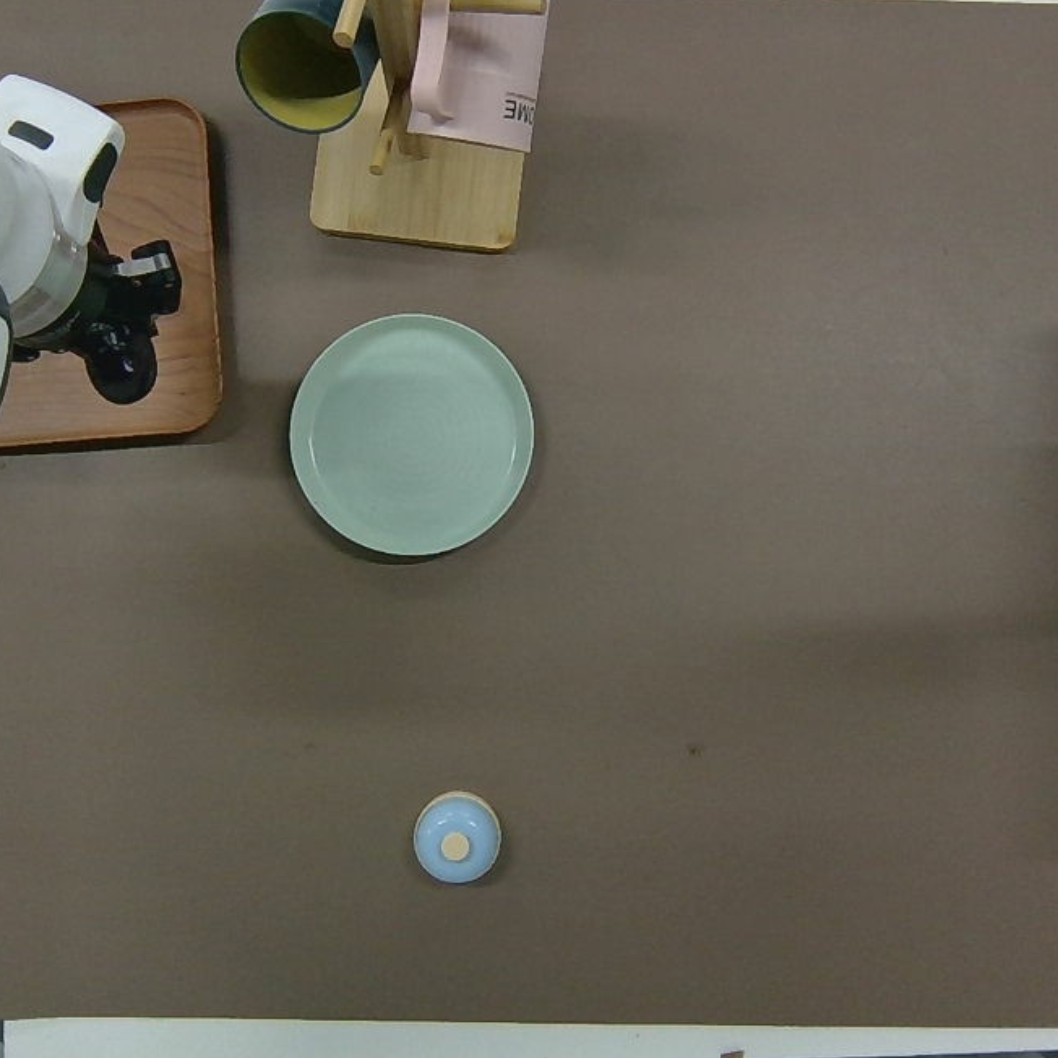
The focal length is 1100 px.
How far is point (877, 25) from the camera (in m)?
0.885
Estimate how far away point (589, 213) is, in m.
0.877
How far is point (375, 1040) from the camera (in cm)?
81.8
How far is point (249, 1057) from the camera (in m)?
0.815
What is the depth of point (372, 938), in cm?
82.0
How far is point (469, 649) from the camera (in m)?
0.841
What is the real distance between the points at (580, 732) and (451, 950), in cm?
18.5
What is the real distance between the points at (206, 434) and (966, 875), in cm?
66.5
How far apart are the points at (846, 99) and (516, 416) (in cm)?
36.8
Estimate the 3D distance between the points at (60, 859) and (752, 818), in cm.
51.7
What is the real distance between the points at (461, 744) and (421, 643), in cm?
8.2
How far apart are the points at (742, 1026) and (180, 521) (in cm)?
56.6
